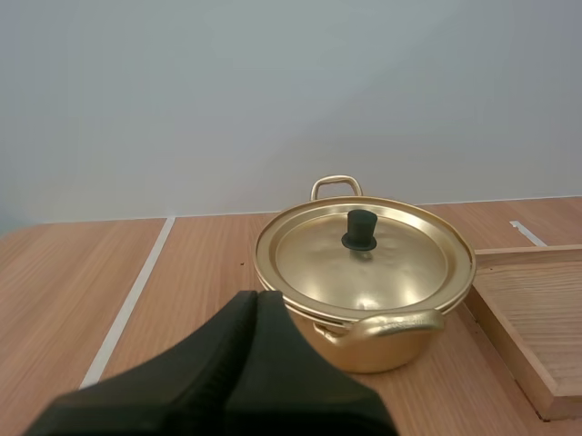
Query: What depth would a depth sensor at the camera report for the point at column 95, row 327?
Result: Somewhere near 12.1 in.
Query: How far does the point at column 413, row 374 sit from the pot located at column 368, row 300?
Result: About 3.1 in apart.
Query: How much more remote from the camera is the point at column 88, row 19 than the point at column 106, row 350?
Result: The point at column 88, row 19 is 2.8 in farther back.
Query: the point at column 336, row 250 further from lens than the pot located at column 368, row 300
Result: Yep.
